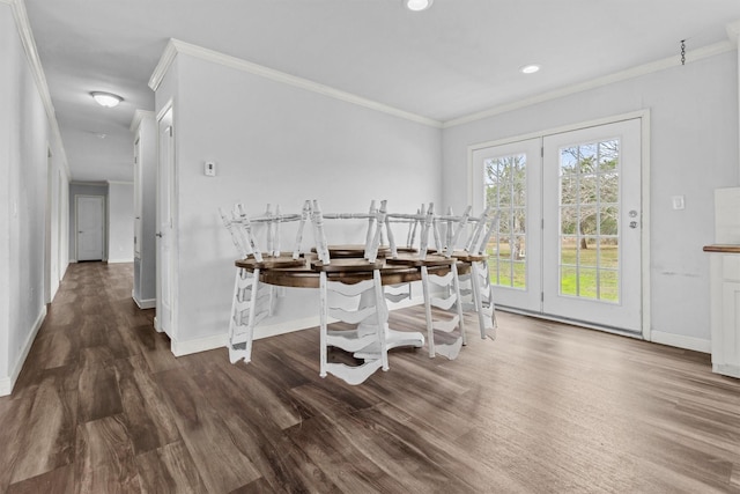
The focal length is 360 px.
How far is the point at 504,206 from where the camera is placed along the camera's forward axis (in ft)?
13.7

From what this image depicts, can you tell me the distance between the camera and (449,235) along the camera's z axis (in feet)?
8.56

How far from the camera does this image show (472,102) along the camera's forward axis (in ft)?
13.2

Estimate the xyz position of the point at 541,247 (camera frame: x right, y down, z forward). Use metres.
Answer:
(1.81, 0.00, 3.81)

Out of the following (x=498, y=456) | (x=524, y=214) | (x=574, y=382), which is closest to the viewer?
(x=498, y=456)

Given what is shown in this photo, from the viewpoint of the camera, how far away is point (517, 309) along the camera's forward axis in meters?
4.03

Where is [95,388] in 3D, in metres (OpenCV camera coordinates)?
(-1.64, 0.84, 2.15)

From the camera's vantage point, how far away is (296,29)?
2553mm

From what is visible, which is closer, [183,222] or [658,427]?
[658,427]

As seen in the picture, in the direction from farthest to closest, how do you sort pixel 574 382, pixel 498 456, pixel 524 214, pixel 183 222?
pixel 524 214, pixel 183 222, pixel 574 382, pixel 498 456

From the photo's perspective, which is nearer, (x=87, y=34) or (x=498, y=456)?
(x=498, y=456)

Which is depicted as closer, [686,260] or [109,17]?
[109,17]

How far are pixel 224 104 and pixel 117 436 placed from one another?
2405mm

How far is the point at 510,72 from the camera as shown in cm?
324

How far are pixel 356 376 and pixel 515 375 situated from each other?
1075 millimetres

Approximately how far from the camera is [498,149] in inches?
164

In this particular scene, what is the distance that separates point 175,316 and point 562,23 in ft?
11.5

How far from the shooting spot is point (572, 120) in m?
3.55

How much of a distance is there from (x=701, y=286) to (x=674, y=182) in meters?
0.85

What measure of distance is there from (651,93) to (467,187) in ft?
6.37

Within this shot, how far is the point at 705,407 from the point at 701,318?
1286 mm

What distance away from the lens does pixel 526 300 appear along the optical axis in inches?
155

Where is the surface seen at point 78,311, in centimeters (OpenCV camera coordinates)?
(-332, 74, 411)
